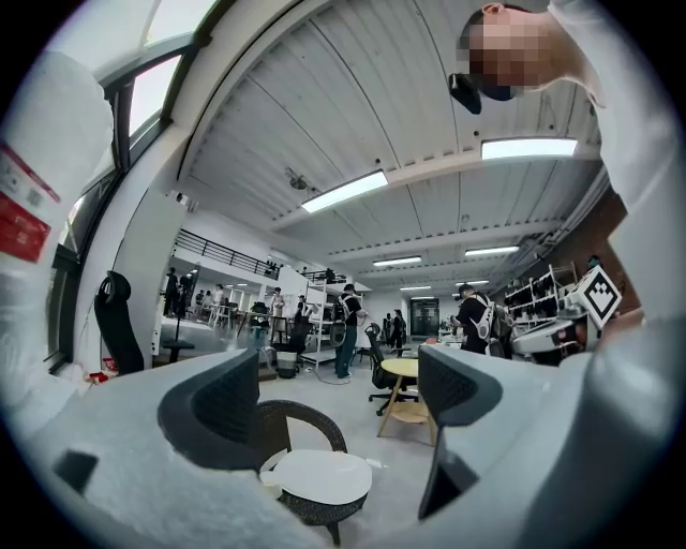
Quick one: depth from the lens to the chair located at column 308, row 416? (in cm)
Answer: Around 63.6 cm.
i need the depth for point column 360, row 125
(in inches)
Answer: Around 51.7 in.
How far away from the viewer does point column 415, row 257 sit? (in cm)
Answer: Around 352.8 cm.
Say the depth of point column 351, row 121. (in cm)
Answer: Around 127.3 cm.
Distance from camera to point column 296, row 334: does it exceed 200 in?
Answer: No.
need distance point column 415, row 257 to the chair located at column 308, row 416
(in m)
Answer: Around 3.573 m.
